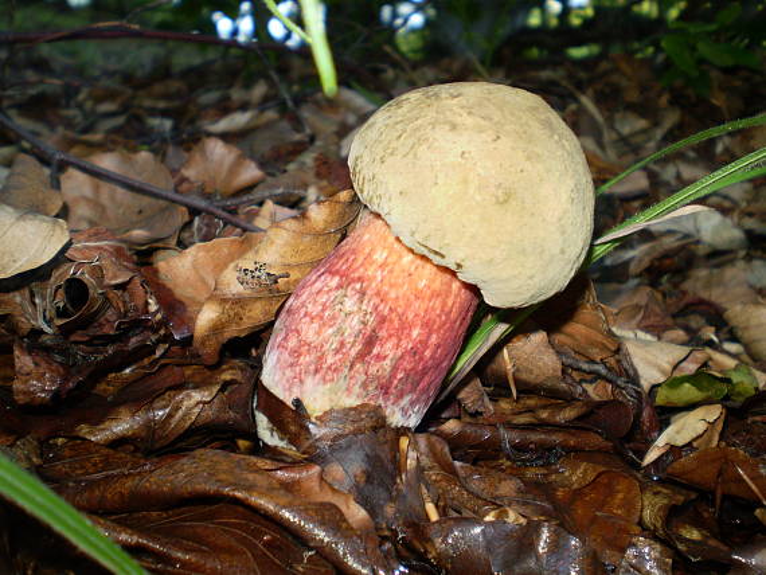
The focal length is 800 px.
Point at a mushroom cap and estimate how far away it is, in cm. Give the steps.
Pixel: (480, 187)
Edge pixels: (372, 114), (582, 257)
Size in pixels = sqrt((582 - 372)^2 + (257 - 114)^2) = 254 px
Physical size: about 7.6 cm
Distance = focal length * physical size / size in pixels = 800 * 7.6 / 254 = 23.9 cm
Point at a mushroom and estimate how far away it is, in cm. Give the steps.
Pixel: (434, 246)
Edge pixels: (262, 423), (547, 106)
Size in pixels = sqrt((547 - 262)^2 + (423 - 106)^2) = 426 px
Physical size: about 13.2 cm
Distance = focal length * physical size / size in pixels = 800 * 13.2 / 426 = 24.8 cm
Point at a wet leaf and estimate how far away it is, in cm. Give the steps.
Pixel: (229, 485)
Edge pixels: (49, 461), (371, 525)
Size in pixels = sqrt((371 - 49)^2 + (525 - 461)^2) = 328 px
Physical size: about 9.5 cm
Distance = focal length * physical size / size in pixels = 800 * 9.5 / 328 = 23.2 cm
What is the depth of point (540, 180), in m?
0.236
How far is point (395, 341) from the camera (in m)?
0.264
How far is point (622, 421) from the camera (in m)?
0.299
